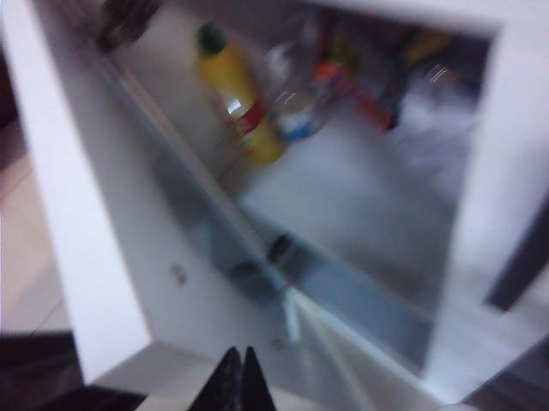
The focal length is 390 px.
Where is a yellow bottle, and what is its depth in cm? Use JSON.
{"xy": [224, 70], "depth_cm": 46.9}
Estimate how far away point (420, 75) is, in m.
0.624
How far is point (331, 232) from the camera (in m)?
0.537
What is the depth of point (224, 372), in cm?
8.4
